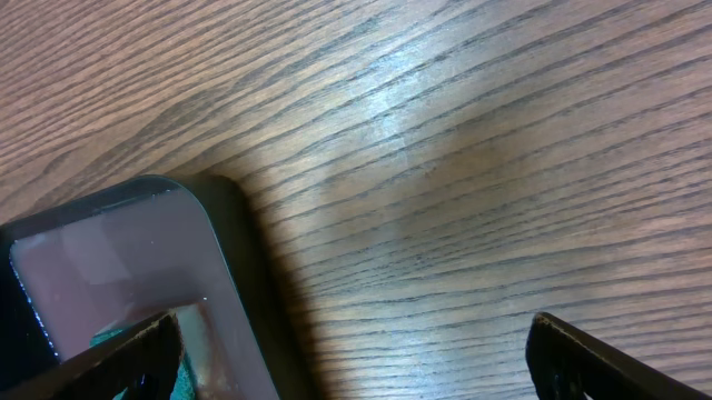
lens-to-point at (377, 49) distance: 6 inches
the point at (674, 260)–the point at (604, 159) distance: 2 inches
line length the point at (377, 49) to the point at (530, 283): 5 inches
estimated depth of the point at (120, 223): 8 inches
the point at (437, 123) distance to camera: 6 inches
